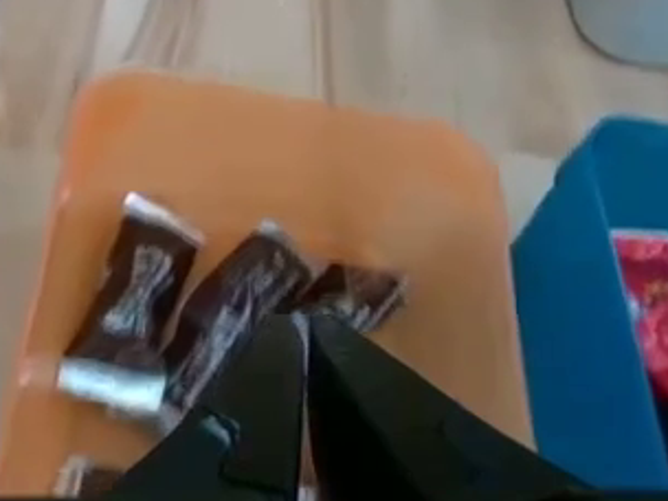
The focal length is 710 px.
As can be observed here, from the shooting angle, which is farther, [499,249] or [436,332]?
[436,332]

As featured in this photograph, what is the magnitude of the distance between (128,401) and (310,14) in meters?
0.199

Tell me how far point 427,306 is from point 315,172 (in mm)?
59

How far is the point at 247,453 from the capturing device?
0.064 meters

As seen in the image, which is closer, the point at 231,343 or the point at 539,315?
the point at 231,343

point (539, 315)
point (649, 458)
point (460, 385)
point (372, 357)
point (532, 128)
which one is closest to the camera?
point (372, 357)

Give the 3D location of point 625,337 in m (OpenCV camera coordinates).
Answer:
(0.080, 0.024, 0.210)

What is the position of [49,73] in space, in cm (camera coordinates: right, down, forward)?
(-11.3, -7.0, 27.1)

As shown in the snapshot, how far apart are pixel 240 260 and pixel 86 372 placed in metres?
0.062

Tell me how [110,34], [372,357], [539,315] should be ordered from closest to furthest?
[372,357], [539,315], [110,34]

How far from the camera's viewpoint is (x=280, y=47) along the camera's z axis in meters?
0.311

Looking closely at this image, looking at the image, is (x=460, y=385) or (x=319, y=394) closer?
(x=319, y=394)

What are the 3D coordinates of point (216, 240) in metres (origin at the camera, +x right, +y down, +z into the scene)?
(-0.043, -0.004, 0.254)

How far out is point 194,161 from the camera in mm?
232

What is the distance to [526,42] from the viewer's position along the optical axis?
0.355 metres

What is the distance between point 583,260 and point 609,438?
0.176ft

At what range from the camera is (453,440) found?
0.227ft

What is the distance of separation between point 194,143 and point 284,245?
0.048 m

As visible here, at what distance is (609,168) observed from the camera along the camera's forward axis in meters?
0.264

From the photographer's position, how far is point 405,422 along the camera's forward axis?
0.072 meters

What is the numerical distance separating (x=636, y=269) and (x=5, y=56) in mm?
261

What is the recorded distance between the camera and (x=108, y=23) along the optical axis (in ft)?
0.955

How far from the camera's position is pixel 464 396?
21.4 cm
